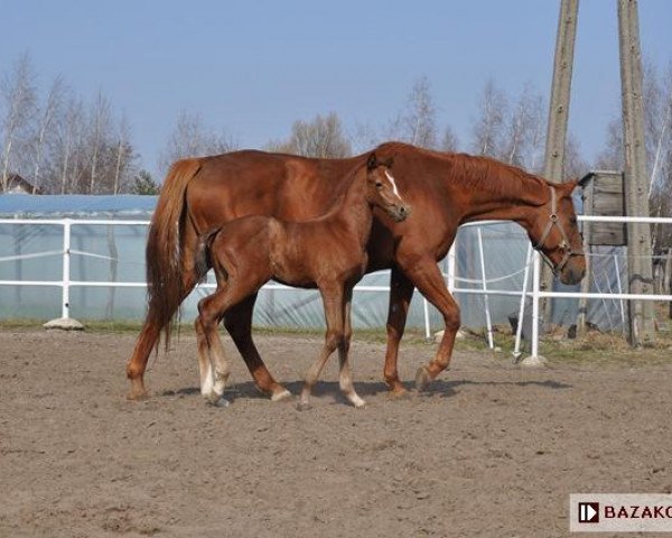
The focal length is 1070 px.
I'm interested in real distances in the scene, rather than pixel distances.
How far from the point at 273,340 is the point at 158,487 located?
29.3 feet

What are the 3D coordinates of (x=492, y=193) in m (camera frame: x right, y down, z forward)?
(1.28, -0.62, 8.76)

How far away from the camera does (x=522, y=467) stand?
18.1 feet

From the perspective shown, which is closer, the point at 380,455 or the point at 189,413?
the point at 380,455

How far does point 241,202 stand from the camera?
27.1ft

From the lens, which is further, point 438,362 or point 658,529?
point 438,362

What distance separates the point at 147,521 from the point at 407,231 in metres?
3.96

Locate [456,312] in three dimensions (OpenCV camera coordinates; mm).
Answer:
(920, 329, 8188)

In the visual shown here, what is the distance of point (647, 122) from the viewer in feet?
138

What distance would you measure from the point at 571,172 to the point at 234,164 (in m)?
43.0

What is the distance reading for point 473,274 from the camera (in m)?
18.0

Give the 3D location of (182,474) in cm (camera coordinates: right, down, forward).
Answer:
(-78, 104, 541)

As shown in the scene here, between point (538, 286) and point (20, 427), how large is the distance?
714 centimetres

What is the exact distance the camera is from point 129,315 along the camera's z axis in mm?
18938

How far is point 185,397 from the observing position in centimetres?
823

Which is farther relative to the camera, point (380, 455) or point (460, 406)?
point (460, 406)

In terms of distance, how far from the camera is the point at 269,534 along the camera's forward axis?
14.8 feet

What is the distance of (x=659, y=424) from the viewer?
6.91 meters

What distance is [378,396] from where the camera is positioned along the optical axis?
8.43m

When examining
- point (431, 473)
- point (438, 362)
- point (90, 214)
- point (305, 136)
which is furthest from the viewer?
point (305, 136)

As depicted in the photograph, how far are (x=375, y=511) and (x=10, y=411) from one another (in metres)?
3.49

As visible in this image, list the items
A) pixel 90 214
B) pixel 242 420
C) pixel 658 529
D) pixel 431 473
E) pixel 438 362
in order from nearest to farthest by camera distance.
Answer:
pixel 658 529, pixel 431 473, pixel 242 420, pixel 438 362, pixel 90 214

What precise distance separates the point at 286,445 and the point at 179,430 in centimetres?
81
